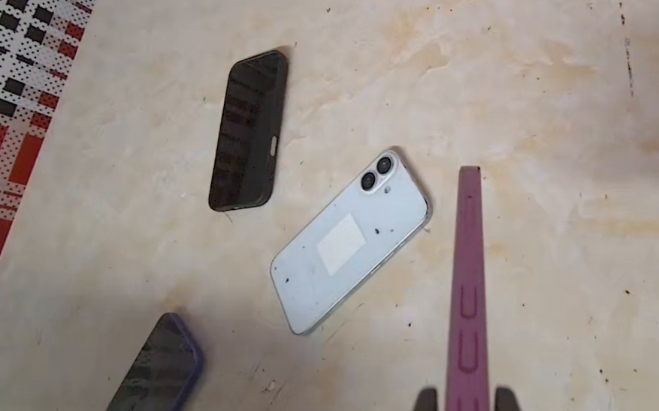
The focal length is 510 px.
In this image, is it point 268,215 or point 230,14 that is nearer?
point 268,215

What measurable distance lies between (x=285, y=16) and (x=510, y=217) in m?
0.34

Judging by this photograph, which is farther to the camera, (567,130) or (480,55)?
(480,55)

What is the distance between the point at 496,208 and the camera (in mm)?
346

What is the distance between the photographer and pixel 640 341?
0.27m

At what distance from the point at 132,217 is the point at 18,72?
1.196 feet

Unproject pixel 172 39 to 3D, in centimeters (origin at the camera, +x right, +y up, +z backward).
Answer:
(-18.8, 19.7, -67.3)

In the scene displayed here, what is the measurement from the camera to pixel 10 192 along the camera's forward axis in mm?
836

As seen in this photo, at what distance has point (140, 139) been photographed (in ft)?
2.13

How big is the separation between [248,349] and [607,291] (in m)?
0.29

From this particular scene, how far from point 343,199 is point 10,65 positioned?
626 mm

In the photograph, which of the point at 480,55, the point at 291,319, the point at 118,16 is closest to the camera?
the point at 480,55

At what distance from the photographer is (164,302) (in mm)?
549

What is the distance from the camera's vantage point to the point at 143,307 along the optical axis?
564mm

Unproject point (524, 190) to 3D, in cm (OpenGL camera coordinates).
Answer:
(13.6, 0.9, -33.6)

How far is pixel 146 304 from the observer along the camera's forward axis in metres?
0.56

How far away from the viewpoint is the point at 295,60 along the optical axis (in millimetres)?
520

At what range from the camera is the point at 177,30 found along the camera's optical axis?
0.67 metres

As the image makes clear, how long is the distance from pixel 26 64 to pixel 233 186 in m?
0.50

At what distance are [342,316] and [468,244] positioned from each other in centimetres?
30.8

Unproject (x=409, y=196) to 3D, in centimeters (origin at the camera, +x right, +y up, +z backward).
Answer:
(6.3, 0.7, -38.7)

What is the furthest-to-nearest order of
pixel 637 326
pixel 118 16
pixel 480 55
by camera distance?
pixel 118 16 > pixel 480 55 > pixel 637 326

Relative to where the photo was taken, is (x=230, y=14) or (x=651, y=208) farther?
(x=230, y=14)
